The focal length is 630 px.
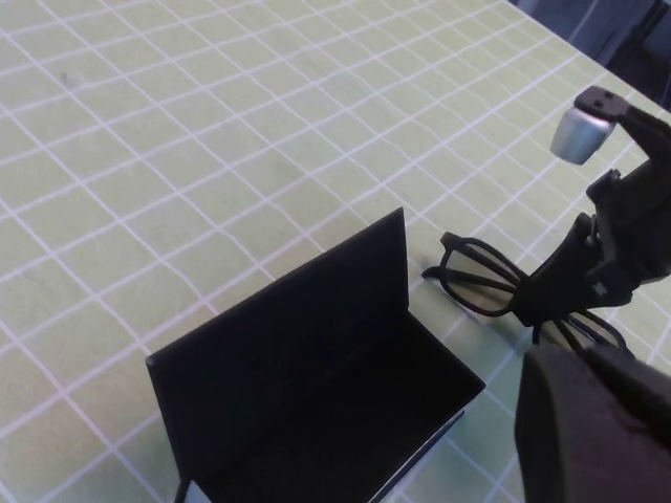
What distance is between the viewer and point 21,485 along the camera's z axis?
1.003 feet

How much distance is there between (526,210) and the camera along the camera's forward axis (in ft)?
1.858

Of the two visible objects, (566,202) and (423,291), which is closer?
(423,291)

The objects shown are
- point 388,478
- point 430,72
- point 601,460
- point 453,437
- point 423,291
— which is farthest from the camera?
point 430,72

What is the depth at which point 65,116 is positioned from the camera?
0.480m

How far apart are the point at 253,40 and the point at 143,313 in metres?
0.345

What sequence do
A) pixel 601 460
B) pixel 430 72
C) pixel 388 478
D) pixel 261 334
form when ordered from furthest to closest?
1. pixel 430 72
2. pixel 388 478
3. pixel 261 334
4. pixel 601 460

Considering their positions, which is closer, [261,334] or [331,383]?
[261,334]

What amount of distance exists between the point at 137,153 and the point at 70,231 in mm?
91

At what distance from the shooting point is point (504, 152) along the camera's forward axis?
61.8cm

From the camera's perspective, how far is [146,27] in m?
0.585

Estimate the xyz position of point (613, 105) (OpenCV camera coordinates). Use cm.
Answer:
(14.9, -8.2, 33.8)

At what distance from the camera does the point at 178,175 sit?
475mm

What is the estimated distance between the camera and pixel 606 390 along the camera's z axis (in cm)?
9.7

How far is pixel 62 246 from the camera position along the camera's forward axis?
0.403 meters

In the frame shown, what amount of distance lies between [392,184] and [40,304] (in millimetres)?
292

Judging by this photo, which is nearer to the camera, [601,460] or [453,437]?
[601,460]

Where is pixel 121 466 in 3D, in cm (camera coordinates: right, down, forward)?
(-10.6, 10.5, 32.2)

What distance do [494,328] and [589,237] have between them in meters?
0.110

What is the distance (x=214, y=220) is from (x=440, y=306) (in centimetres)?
17.5

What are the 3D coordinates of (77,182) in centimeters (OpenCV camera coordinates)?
(-17.6, -5.4, 44.2)

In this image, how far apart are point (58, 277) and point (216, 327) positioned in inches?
6.33

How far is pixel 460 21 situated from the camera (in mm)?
779
